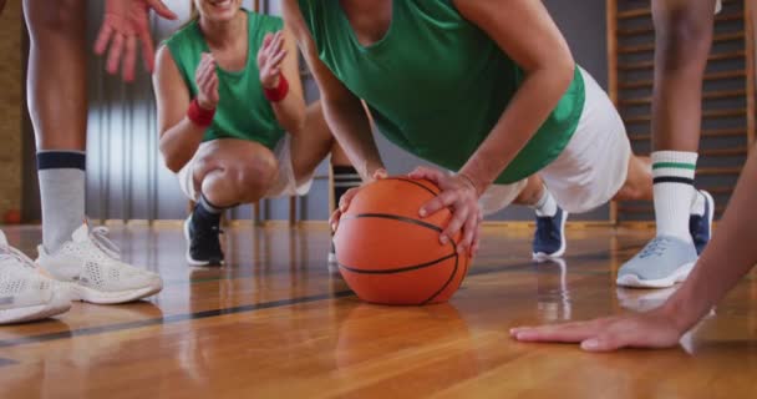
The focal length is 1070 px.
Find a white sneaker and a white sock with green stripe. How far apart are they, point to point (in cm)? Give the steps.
White sneaker: pixel (97, 269), depth: about 199.1 cm
White sock with green stripe: pixel (674, 191), depth: about 218.0 cm
Difference in the image plane: about 113.4 cm
Depth difference = 218.0 - 199.1 = 18.9 cm
Straight-line distance = sqrt(difference in the image plane^2 + depth difference^2) = sqrt(113.4^2 + 18.9^2) = 115.0 cm
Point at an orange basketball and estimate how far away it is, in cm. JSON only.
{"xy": [397, 246], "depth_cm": 183.7}
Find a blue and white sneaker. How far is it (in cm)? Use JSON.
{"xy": [659, 263], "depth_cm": 212.5}
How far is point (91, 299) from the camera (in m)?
1.994
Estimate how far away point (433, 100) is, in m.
2.084
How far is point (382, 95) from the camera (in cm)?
206.3
